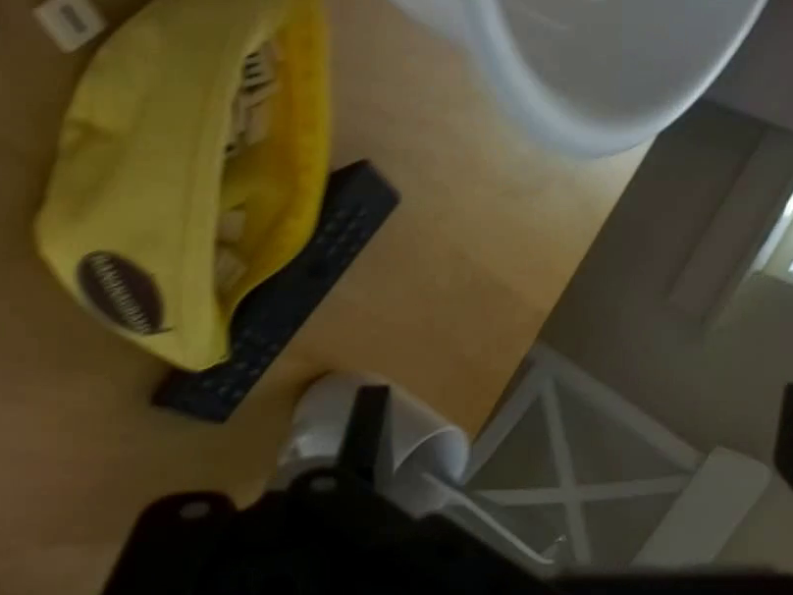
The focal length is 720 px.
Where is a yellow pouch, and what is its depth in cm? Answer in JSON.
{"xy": [144, 187], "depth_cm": 29.2}
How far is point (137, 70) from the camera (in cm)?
28.8
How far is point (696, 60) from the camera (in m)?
0.369
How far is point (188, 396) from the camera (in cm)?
39.0
